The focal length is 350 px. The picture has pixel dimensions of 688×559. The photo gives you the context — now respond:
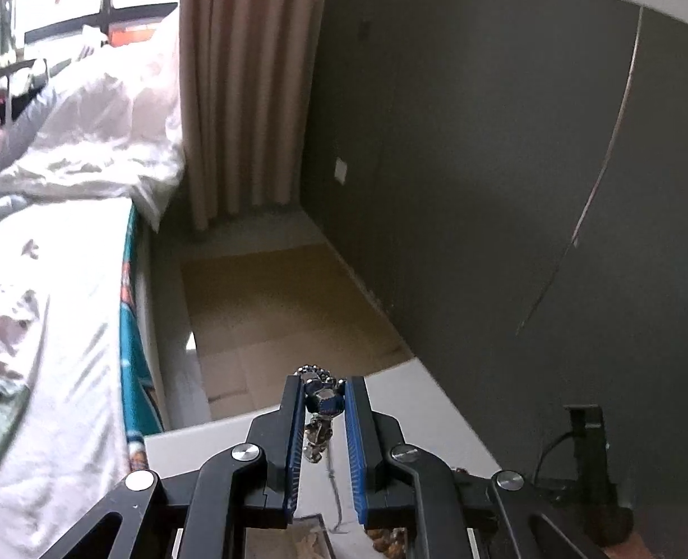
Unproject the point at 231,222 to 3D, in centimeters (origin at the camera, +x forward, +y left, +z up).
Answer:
(161.5, 54.4, 28.1)

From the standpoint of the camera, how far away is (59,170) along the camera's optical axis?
2.700 feet

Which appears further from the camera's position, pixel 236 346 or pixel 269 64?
pixel 269 64

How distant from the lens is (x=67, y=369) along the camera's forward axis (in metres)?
0.394

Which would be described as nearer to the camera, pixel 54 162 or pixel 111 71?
pixel 54 162

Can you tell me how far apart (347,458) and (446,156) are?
0.803 metres

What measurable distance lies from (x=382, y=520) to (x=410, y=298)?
42.86 inches

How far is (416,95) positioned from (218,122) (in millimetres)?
859

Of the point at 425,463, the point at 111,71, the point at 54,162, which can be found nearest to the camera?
the point at 425,463

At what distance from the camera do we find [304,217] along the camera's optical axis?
1.787 m

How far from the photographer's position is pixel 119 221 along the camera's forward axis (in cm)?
74.7

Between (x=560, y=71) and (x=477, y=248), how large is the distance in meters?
0.498

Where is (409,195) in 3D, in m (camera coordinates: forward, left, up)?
(1.065, -0.208, 0.267)

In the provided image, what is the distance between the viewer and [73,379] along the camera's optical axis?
1.264 ft

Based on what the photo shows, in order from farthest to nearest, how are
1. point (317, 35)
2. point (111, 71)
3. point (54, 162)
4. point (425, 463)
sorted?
point (317, 35)
point (111, 71)
point (54, 162)
point (425, 463)

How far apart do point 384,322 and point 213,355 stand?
61.0cm

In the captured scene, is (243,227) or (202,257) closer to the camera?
(202,257)

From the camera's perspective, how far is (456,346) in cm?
96.0

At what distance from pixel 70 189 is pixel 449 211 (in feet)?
3.748

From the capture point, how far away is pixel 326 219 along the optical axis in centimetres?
161.5

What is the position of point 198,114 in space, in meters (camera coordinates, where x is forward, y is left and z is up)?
(1.175, 0.566, 0.667)

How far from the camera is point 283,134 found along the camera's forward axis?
1.524 m

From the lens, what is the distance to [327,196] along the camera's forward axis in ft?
5.183
